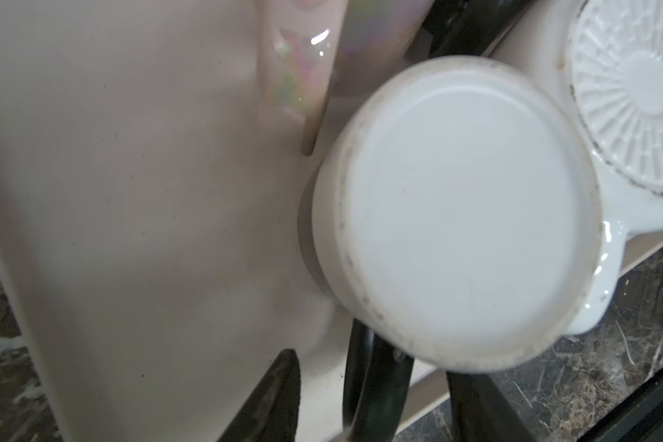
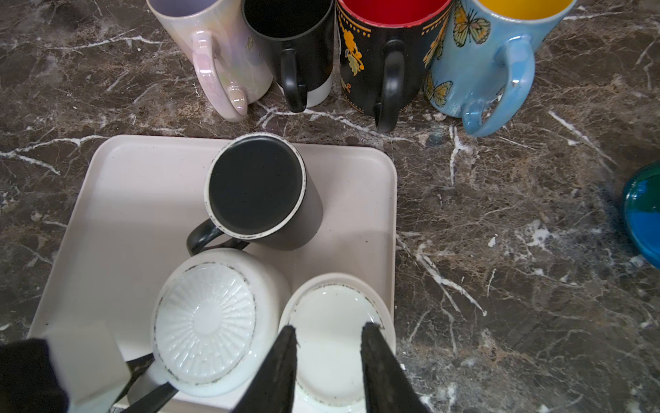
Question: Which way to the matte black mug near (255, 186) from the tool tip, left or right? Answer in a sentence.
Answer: For alignment with the matte black mug near (255, 186), the direction of travel is left.

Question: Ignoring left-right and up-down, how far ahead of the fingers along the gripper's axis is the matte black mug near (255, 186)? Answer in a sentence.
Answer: The axial distance from the jaws to the matte black mug near (255, 186) is 0.100 m.

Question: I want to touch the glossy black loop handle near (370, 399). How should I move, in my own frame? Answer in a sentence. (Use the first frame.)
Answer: Getting the fingertips onto the glossy black loop handle near (370, 399) requires moving 0.001 m left, 0.014 m down and 0.001 m forward.

